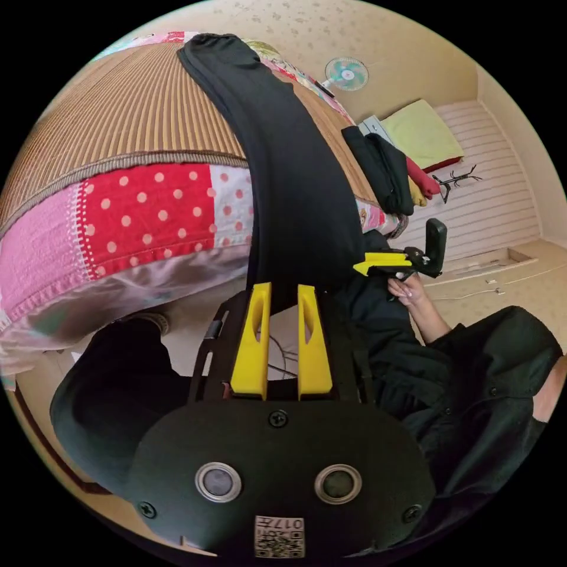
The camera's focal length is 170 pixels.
(1) i need the depth for the point at (184, 259)
Answer in cm. Tell me briefly.
Solution: 13 centimeters from the camera.
(2) How far is the point at (410, 282) from where the picture was taken (cm)? Tell me briefly.
Solution: It's 26 centimeters away.
(3) I'm trying to tell which is farther from the camera, the point at (150, 195) or the point at (401, 296). Tell me briefly.
Solution: The point at (401, 296) is deeper.
(4) is the point at (171, 237) further away than 5 centimeters from cam
Solution: yep
(5) Which lies at a shorter distance from the camera: the point at (174, 201) or the point at (401, 189)? Tell me briefly.
Solution: the point at (174, 201)
